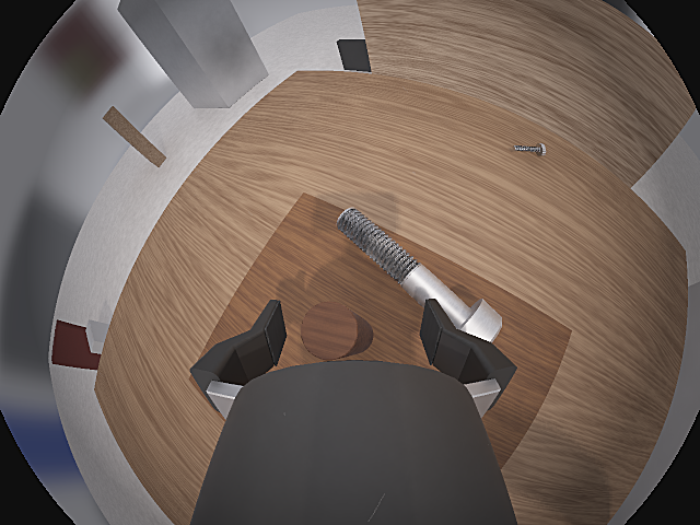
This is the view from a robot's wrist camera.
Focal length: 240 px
Along the camera's viewing axis, the spot at (298, 268) is 7 inches out.
Along the camera's viewing axis, the spot at (537, 190) is 6 inches out.
Along the camera's viewing axis, the bolt at (418, 276) is 5 inches out.
Along the camera's viewing axis, the cylinder at (335, 331) is 4 inches out.
Along the camera's viewing axis, the spot at (311, 51) is 65 inches out.
Along the camera's viewing axis, the spot at (430, 23) is 11 inches out.
From the lens, the spot at (466, 167) is about 7 inches away.
The distance between the lens and the spot at (220, 183) is 10 inches.
